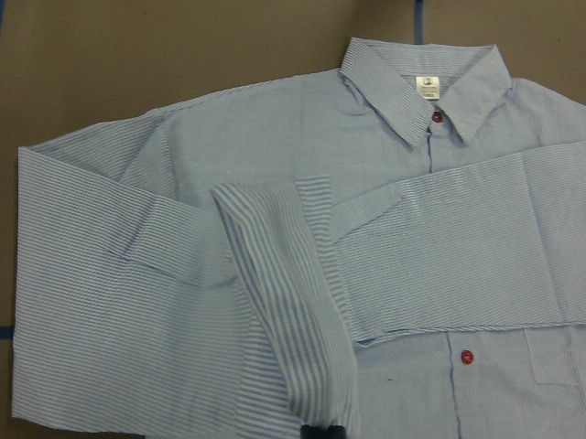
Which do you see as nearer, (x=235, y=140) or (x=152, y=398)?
(x=152, y=398)

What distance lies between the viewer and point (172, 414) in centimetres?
32.2

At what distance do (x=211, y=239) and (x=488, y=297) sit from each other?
0.270 metres

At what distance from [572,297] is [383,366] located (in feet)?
0.717

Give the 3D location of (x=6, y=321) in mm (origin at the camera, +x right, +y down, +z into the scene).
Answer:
(-218, 76, 322)

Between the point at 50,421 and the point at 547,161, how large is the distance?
1.701ft

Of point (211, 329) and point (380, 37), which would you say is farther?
point (380, 37)

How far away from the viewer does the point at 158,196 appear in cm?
36.1

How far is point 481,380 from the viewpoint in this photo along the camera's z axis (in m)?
0.396

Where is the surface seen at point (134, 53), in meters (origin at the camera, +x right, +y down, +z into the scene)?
(-0.142, -0.151, 0.381)

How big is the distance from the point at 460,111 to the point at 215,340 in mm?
327

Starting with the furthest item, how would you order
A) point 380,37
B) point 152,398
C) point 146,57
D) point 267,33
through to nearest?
point 380,37
point 267,33
point 146,57
point 152,398

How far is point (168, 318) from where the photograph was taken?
34.2 cm

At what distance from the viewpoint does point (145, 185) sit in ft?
1.182

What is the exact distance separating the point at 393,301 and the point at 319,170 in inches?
5.47

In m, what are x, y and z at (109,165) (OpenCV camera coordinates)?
(-0.154, -0.048, 0.356)

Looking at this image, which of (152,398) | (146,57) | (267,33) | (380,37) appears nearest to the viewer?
(152,398)

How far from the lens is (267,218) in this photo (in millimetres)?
204

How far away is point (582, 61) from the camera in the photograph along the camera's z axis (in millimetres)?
500

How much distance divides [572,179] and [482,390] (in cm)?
24.8

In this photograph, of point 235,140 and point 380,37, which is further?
point 380,37

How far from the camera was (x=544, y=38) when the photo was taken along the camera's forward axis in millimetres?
492

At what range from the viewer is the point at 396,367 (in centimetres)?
37.9
